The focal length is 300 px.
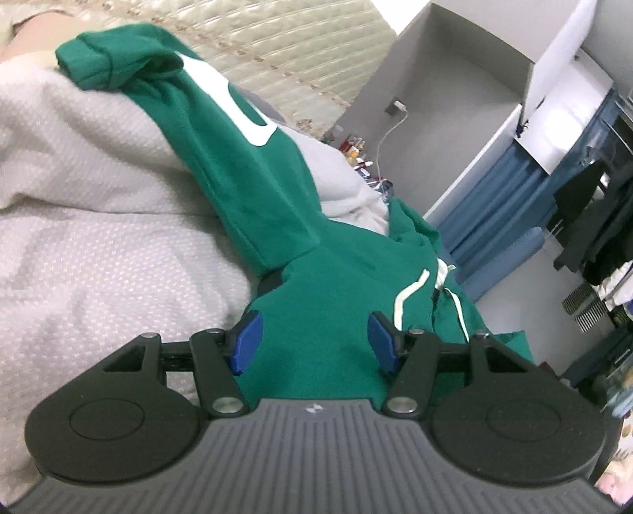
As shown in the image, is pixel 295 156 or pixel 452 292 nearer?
pixel 295 156

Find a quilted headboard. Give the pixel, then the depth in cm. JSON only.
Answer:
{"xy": [309, 51], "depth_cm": 69.2}

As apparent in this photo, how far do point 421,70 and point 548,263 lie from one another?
1.650m

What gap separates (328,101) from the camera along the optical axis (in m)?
0.917

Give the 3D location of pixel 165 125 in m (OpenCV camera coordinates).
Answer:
(-0.146, -0.116, 0.236)

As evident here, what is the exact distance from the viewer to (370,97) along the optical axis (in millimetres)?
1140

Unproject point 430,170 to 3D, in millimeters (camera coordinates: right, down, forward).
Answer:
(535, -373, 1313)

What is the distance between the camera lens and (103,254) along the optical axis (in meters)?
0.197

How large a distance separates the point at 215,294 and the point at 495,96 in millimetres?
1449

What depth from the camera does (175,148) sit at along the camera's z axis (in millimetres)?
247

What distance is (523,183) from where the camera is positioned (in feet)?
5.592

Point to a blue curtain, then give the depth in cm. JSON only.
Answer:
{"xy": [487, 206], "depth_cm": 189.1}

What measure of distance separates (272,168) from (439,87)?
1298mm

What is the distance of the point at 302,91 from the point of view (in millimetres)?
802

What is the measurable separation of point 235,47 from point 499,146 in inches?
57.43

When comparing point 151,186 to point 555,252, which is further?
point 555,252

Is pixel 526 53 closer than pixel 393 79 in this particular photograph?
Yes

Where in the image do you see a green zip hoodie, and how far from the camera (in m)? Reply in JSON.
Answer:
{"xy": [336, 285], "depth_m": 0.299}

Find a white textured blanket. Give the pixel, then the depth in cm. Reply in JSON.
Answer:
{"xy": [99, 257], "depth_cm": 19.2}

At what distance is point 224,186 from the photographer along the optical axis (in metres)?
0.261

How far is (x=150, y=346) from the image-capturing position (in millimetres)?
82
